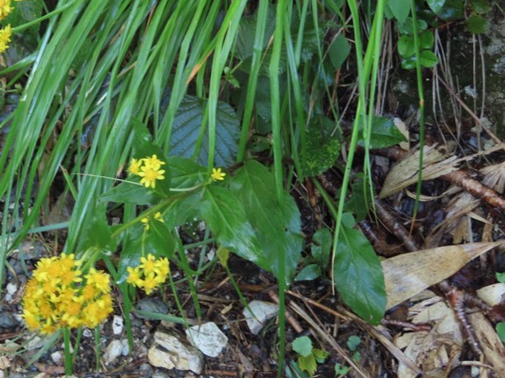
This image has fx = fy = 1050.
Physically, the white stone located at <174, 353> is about 0.044 m in length.
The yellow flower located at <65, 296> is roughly 0.058 m across.
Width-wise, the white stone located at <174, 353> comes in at 0.024 m.
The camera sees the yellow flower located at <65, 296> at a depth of 0.689 m.
